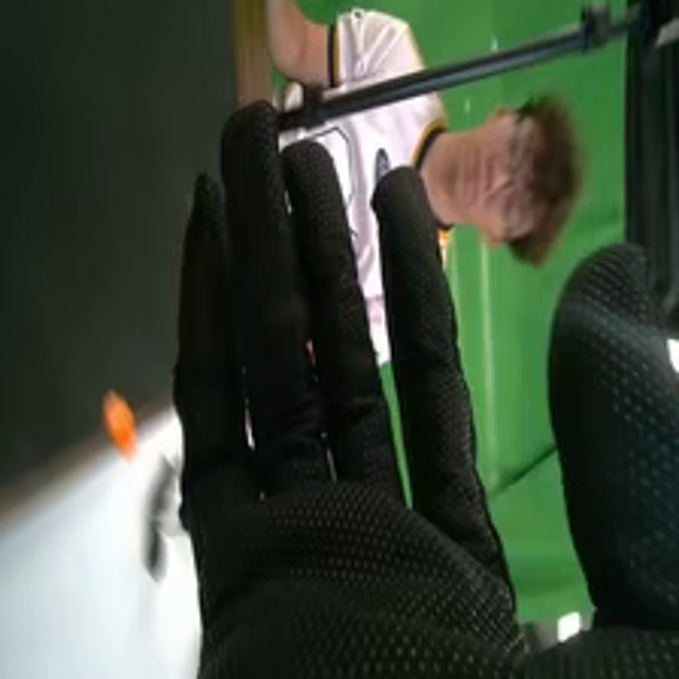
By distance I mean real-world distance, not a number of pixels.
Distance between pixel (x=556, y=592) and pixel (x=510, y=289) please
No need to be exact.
78 centimetres
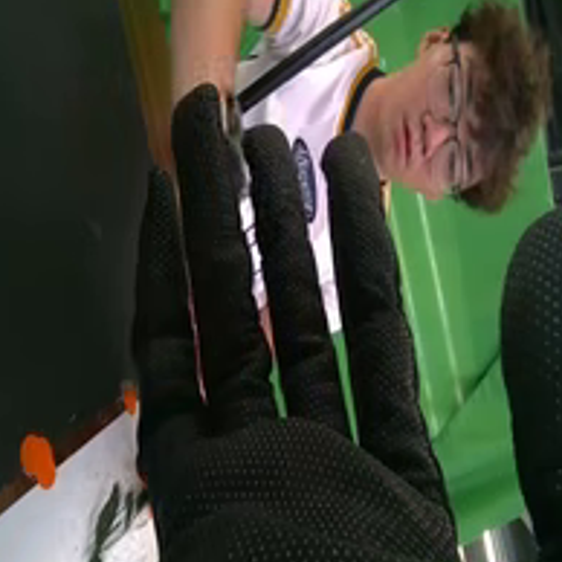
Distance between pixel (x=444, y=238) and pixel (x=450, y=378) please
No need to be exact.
35 centimetres
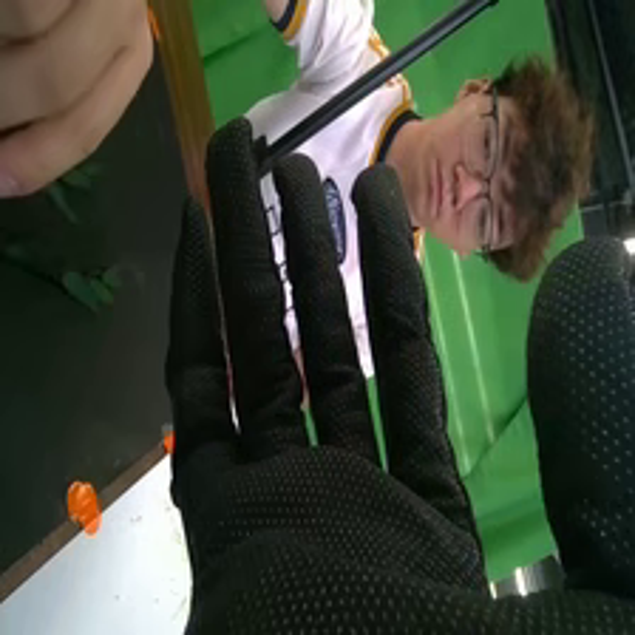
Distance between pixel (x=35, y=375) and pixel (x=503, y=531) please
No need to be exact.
172 centimetres
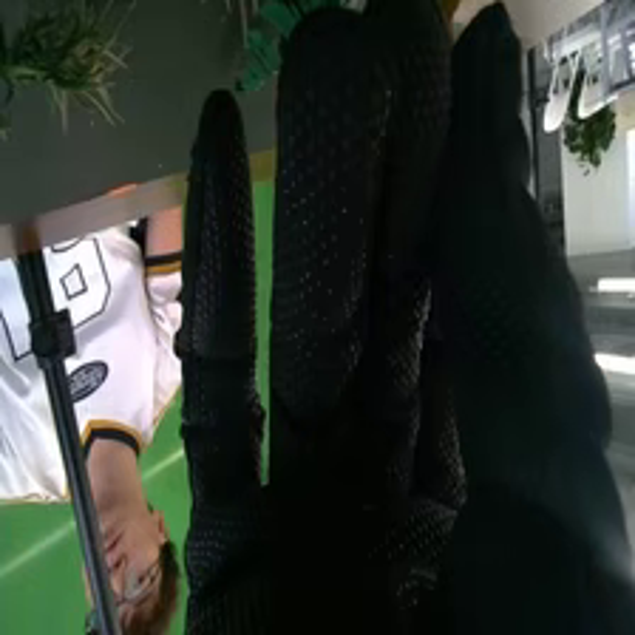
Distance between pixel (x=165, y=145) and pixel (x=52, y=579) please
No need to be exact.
133 centimetres
